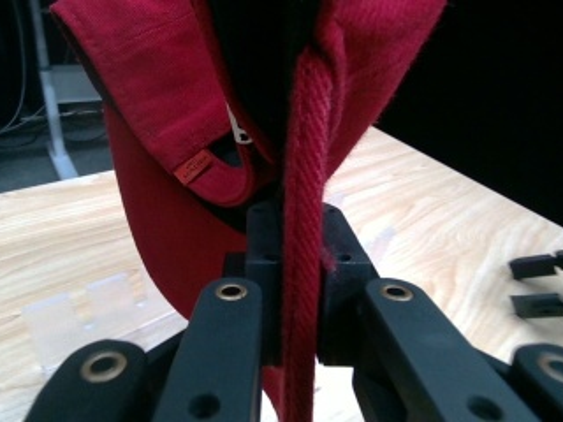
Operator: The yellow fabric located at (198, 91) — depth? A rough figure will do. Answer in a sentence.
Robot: I don't see the yellow fabric anywhere in the frame.
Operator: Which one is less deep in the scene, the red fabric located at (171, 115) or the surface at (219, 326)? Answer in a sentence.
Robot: The surface at (219, 326) is nearer the lens.
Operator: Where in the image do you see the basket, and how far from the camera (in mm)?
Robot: I can't spot any basket.
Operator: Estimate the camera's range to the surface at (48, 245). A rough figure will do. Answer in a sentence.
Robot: That's 345 millimeters.
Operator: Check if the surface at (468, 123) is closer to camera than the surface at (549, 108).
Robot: No.
